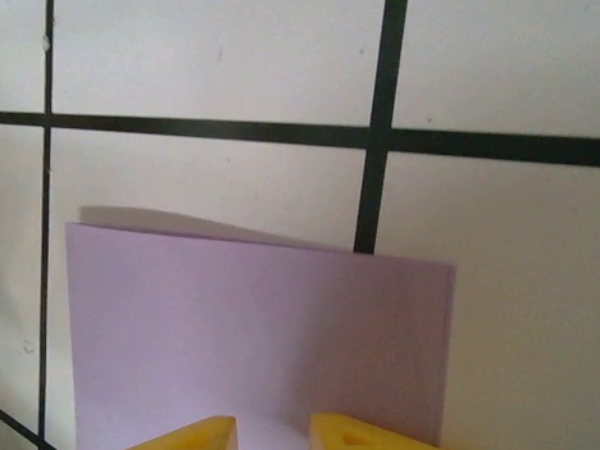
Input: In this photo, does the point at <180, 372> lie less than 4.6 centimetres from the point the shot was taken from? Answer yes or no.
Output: no
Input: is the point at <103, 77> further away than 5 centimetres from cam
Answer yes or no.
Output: yes
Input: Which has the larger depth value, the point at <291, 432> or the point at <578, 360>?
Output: the point at <291, 432>
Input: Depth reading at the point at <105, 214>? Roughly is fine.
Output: approximately 13 centimetres
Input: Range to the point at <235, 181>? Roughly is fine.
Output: approximately 10 centimetres
